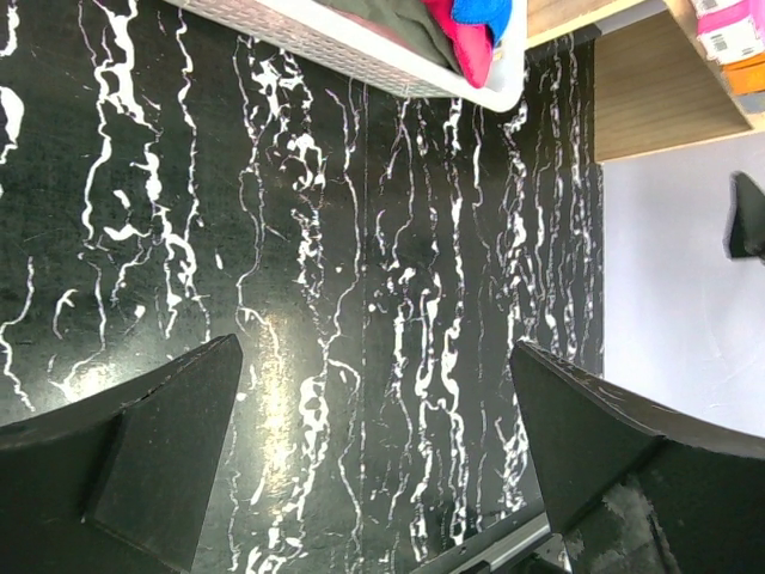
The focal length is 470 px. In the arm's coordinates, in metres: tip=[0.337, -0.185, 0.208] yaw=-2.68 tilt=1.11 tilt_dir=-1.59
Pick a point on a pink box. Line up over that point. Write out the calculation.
Pink box: at (732, 30)
Where the gripper would land: (164, 330)
Gap right in the image ≈ 0.309 m
Gap up in the image ≈ 0.226 m
Image right, in the arm's axes = (cos(yaw), sin(yaw)) = (cos(-2.68), sin(-2.68)) = (-0.895, -0.445)
Image up, in the arm's axes = (-sin(yaw), cos(yaw)) = (0.445, -0.895)
Move = gap right * image right + gap up * image up = 0.309 * (-0.895, -0.445) + 0.226 * (0.445, -0.895) = (-0.176, -0.340) m
Target = tip + move = (0.337, -0.185) + (-0.176, -0.340) = (0.161, -0.525) m
Length of the move = sqrt((-0.176)^2 + (-0.340)^2) = 0.383 m
Lined up before moving (within 0.02 m)? 0.383 >= 0.02, so no
